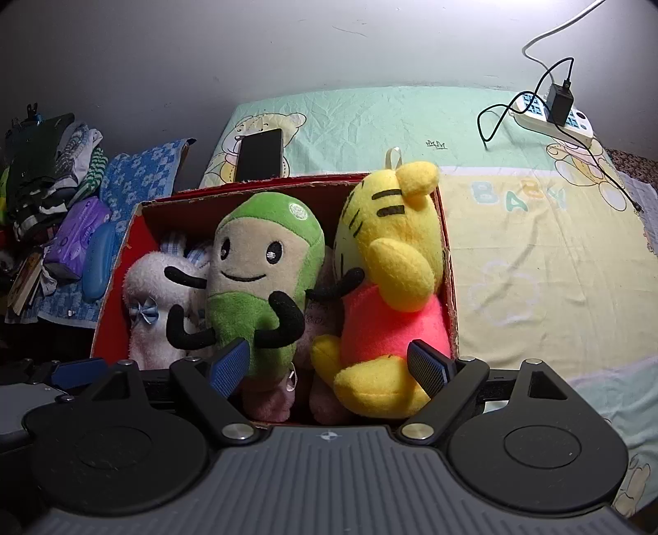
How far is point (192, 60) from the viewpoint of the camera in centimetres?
47.4

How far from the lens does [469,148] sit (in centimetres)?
42.5

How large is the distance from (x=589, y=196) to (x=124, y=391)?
57.3 cm

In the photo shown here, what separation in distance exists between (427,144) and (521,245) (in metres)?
0.215

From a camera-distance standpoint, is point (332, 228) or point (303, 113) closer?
point (332, 228)

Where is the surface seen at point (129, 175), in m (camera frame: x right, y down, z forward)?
(-0.443, -0.200, 0.550)

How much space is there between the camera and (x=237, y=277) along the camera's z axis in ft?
0.576

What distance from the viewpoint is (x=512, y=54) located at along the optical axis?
42.4 cm

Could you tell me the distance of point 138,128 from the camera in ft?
1.991

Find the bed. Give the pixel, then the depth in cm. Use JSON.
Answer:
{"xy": [547, 255], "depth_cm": 32.1}

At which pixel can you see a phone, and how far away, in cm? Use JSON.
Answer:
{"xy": [260, 154], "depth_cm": 46.0}

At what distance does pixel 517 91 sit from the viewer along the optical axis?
499 mm

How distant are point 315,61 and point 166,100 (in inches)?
13.73

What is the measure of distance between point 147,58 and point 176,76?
0.276 ft

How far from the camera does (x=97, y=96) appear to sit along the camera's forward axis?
0.495 m

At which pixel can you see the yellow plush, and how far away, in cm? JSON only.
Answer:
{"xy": [387, 296], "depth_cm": 16.8}

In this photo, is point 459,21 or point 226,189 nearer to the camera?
point 226,189

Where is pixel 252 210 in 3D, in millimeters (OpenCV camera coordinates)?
(-49, -36, 186)

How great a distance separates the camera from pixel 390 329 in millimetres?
169

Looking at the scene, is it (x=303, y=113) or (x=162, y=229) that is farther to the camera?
(x=303, y=113)
